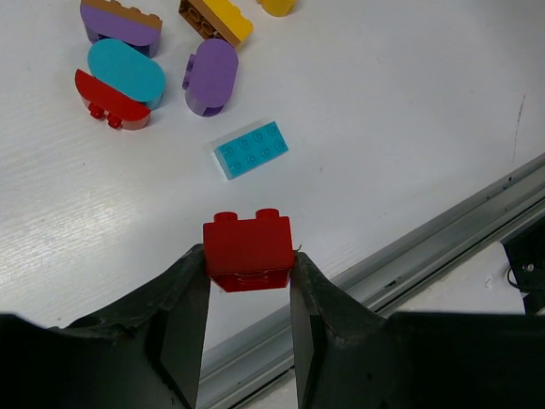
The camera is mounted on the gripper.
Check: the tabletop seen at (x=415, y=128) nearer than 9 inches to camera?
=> No.
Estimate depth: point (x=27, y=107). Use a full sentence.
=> From the lens, point (x=27, y=107) is about 11.8 inches away.
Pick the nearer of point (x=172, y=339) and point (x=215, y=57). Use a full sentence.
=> Depth-wise, of point (x=172, y=339) and point (x=215, y=57), the nearer is point (x=172, y=339).
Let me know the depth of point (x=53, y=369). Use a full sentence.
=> Point (x=53, y=369) sits 1.7 inches from the camera.
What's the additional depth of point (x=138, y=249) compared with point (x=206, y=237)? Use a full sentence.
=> The front-to-back separation from point (x=206, y=237) back to point (x=138, y=249) is 7.5 inches.
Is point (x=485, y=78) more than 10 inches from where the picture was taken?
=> Yes.
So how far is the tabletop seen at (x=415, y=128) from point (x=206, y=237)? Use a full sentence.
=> The Euclidean distance from the tabletop seen at (x=415, y=128) to point (x=206, y=237) measures 14.8 inches.
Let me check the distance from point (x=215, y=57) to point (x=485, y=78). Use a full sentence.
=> Measured point to point, point (x=215, y=57) and point (x=485, y=78) are 14.3 inches apart.
